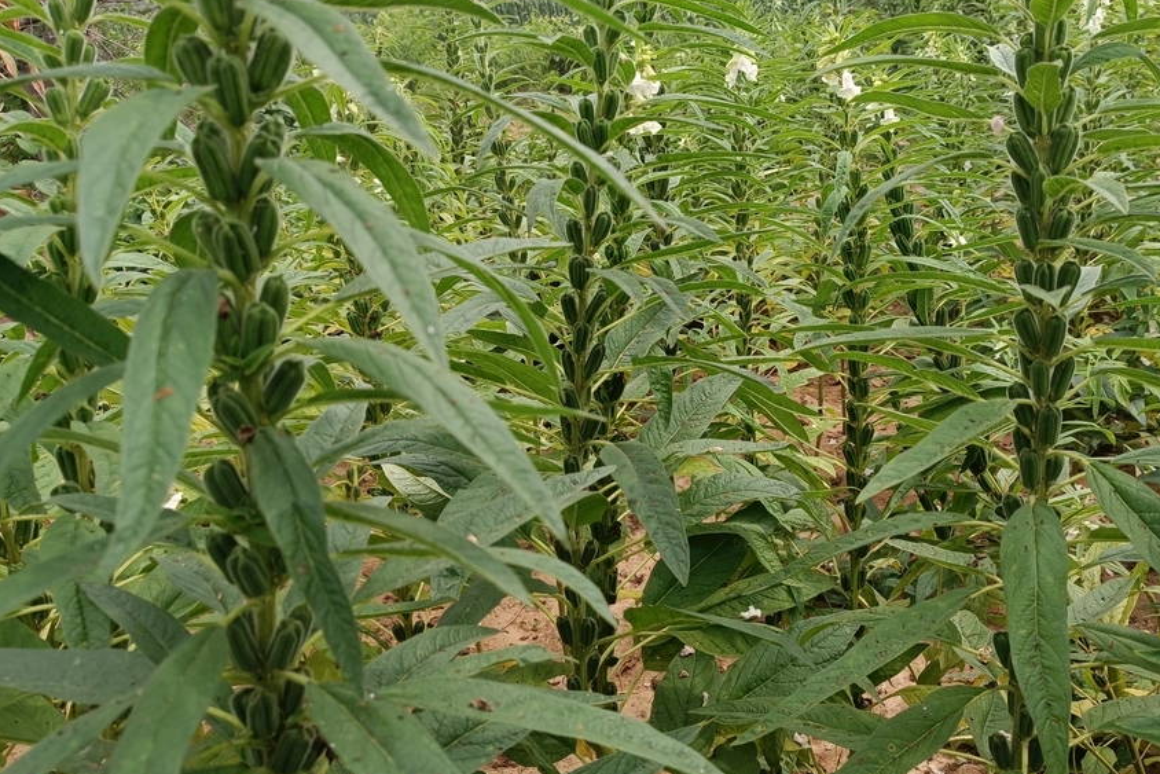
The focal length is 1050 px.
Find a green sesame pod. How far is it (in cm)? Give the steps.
Position in the image: (216, 161)
Opposite edges: (205, 120), (227, 202)
Size in the image = sqrt((227 - 205)^2 + (202 - 120)^2) = 85 px
Actual size ≈ 3.0 cm
Distance = focal length * actual size / size in the image = 1050 * 3.0 / 85 = 37.1 cm
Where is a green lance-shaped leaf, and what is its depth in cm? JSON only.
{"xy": [553, 719], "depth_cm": 37.2}
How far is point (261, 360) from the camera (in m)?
0.36
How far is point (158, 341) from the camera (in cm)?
30.2
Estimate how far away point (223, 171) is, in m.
0.36
